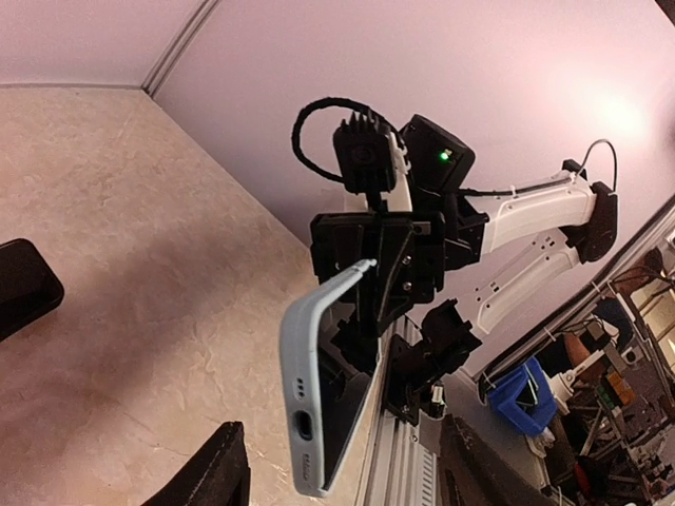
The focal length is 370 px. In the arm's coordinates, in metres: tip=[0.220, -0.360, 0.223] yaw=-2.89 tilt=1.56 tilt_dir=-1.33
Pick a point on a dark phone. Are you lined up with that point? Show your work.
Dark phone: pixel (32, 290)
Where the gripper would land if lowered straight down: below the picture
Gap right in the picture ≈ -0.167 m
Gap up in the picture ≈ 0.135 m
Picture right, in the arm's axes = (cos(yaw), sin(yaw)) = (cos(-2.89), sin(-2.89)) = (-0.969, -0.249)
Picture up, in the arm's axes = (-sin(yaw), cos(yaw)) = (0.249, -0.969)
Move = gap right · picture right + gap up · picture up = -0.167 · (-0.969, -0.249) + 0.135 · (0.249, -0.969) = (0.195, -0.089) m
Goal = tip + move = (0.220, -0.360) + (0.195, -0.089) = (0.415, -0.449) m
Distance to move = √(0.195² + (-0.089)²) = 0.214 m
Lined up (within 0.02 m)? 0.214 ≥ 0.02, so no
